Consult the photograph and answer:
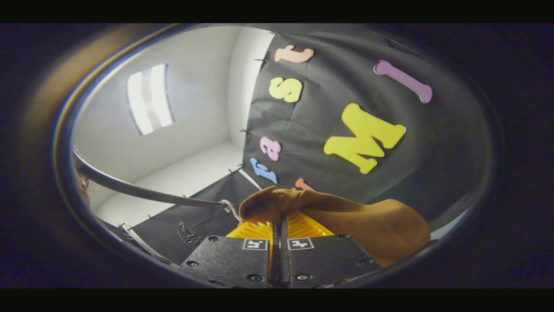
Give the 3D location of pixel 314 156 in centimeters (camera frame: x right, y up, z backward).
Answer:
(20.7, 6.1, -70.3)

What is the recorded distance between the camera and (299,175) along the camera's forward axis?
0.869m

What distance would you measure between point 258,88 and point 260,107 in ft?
0.505

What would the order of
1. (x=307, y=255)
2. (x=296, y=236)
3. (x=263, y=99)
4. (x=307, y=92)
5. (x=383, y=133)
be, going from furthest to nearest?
1. (x=263, y=99)
2. (x=307, y=92)
3. (x=383, y=133)
4. (x=296, y=236)
5. (x=307, y=255)

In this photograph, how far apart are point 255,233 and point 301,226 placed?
1.48 inches

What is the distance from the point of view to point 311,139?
2.144 feet

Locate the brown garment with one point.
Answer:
(346, 212)

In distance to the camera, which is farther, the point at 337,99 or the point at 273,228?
the point at 337,99

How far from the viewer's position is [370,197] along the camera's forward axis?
22.95 inches

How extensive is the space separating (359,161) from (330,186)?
27.1 cm

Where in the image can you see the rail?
[143,190]

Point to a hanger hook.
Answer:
[229, 208]

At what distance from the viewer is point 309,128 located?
625 millimetres

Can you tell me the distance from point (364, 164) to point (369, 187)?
0.565 feet

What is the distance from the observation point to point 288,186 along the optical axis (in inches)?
40.06

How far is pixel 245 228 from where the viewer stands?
0.309 feet

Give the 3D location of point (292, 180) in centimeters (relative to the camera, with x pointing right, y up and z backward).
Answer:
(10.8, -11.1, -93.8)

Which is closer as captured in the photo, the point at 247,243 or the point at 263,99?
the point at 247,243

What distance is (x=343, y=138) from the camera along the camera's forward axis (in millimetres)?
524

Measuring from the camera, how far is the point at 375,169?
490mm
